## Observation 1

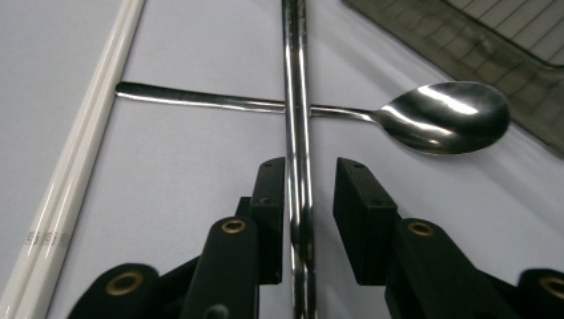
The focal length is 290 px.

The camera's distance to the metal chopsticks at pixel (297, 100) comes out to 0.142 meters.
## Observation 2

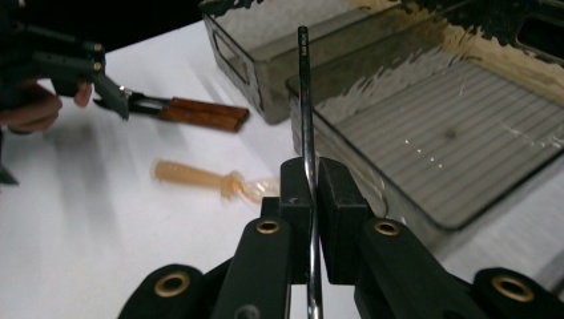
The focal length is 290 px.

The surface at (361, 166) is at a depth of 0.174 meters.
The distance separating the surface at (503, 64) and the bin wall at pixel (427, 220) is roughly 0.277 meters.
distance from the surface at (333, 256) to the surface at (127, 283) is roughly 0.197 meters
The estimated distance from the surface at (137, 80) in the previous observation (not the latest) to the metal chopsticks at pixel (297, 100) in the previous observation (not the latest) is 0.086 meters.
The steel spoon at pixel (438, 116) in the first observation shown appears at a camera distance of 0.127 meters.
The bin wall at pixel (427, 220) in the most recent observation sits 0.140 meters from the camera.
